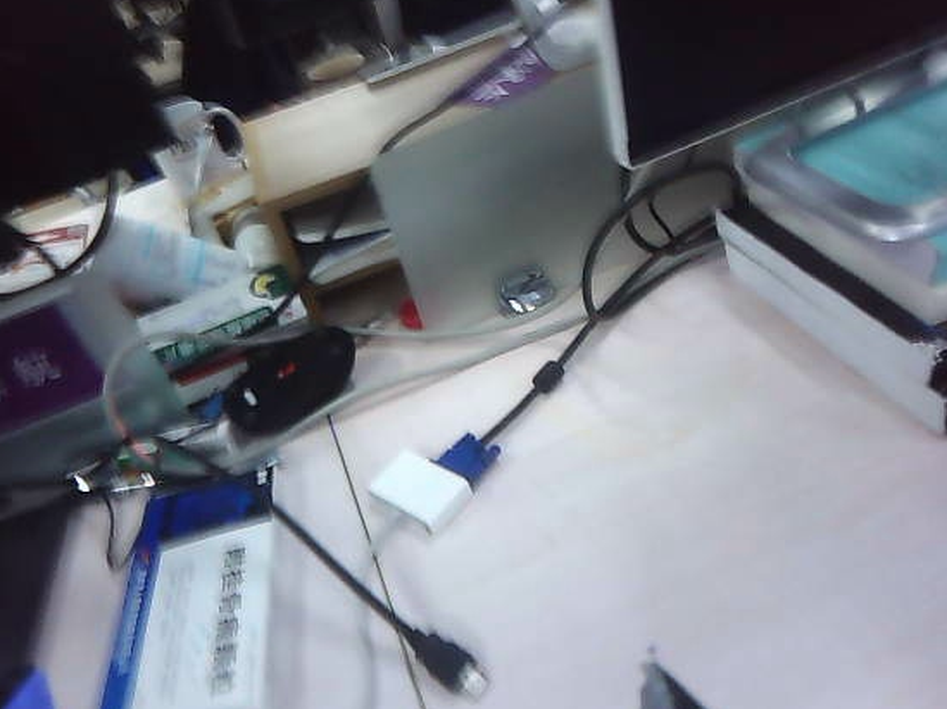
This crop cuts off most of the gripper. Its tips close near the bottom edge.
How far would my fingertips travel in a straight line to get to the blue-edged booklet at (194, 623) in mm?
400 mm.
How far does the arm still need to advance before the fingertips are even with the adapter at (425, 487) in mm?
346 mm.
Estimate the left/right move needed to align the gripper with the adapter at (425, 487). Use mm.
14 mm right.
